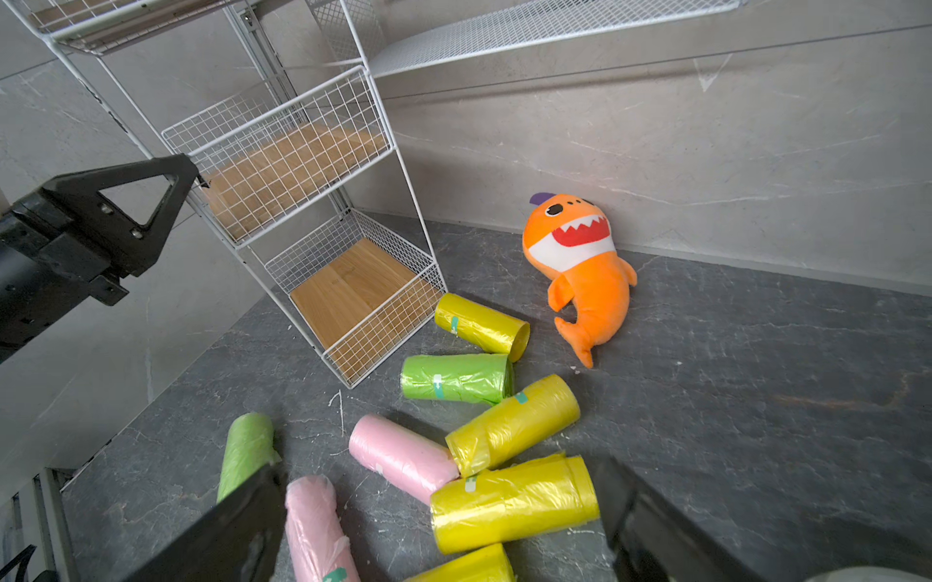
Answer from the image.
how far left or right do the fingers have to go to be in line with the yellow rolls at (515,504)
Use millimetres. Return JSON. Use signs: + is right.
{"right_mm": 55}
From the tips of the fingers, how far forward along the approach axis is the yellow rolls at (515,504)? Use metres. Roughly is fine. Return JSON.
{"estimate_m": 0.11}
